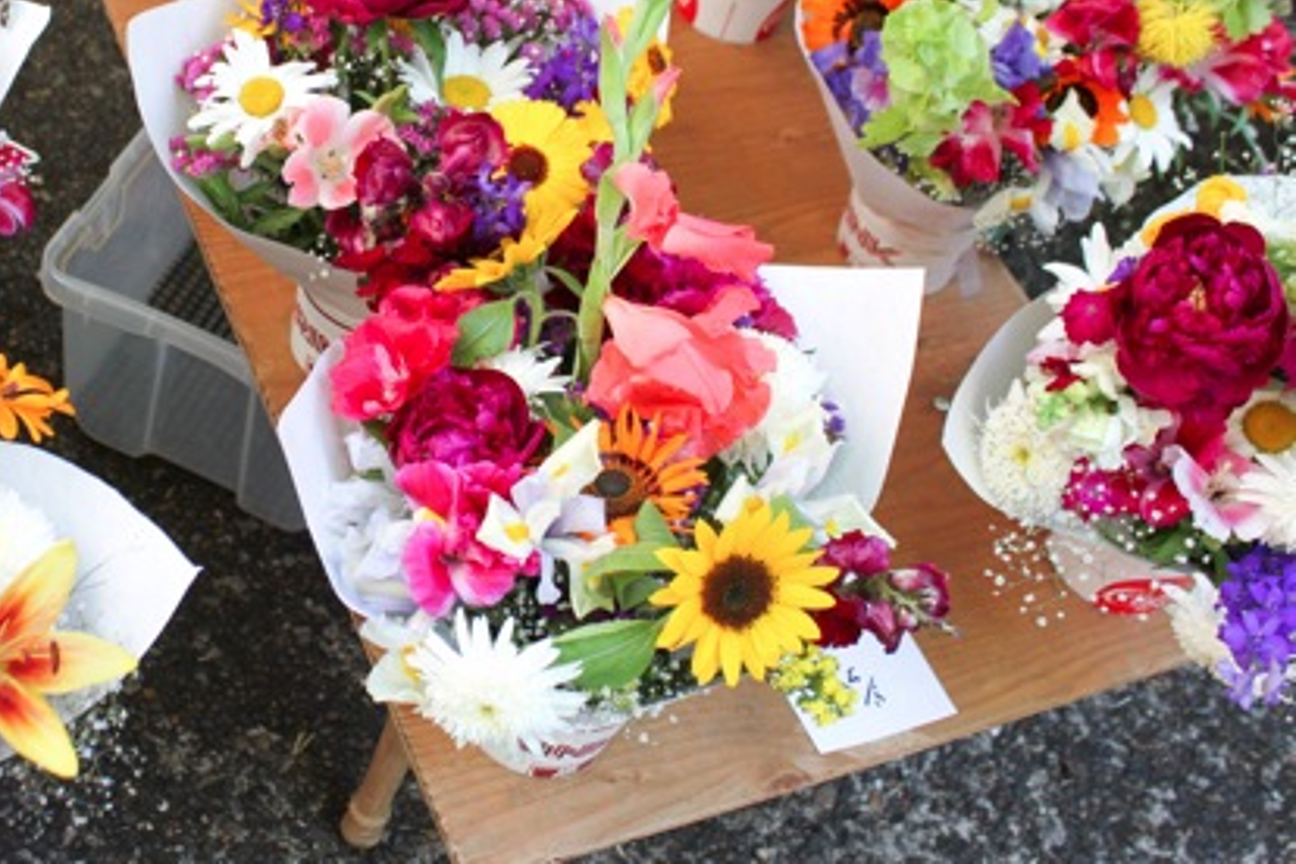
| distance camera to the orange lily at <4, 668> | 111 cm |
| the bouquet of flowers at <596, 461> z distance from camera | 121 cm |
